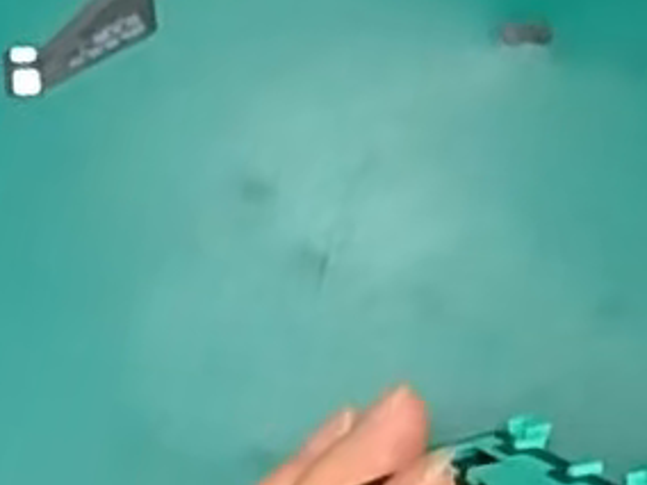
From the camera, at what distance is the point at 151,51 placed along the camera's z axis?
0.325 meters

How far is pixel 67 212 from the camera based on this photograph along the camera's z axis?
31.9 centimetres

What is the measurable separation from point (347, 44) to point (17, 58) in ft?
0.235

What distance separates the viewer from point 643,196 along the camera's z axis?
1.027 ft

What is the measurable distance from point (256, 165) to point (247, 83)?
18mm

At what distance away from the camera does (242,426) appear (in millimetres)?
308

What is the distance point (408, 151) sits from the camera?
1.044 ft

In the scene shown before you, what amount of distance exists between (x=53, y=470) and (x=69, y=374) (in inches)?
0.77

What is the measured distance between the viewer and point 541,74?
12.55 inches

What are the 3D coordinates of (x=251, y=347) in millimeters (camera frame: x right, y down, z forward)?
(-15, 22, 312)

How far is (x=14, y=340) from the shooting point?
0.314 metres

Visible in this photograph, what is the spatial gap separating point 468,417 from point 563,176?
56mm

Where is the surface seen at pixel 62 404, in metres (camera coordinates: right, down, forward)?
(-0.053, 0.033, 0.311)

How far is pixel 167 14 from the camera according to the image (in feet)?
1.072

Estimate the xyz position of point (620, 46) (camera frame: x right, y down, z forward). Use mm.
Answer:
(65, -43, 319)

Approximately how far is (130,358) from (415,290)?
0.061m

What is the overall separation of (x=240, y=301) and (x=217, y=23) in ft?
0.202

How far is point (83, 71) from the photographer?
1.066ft
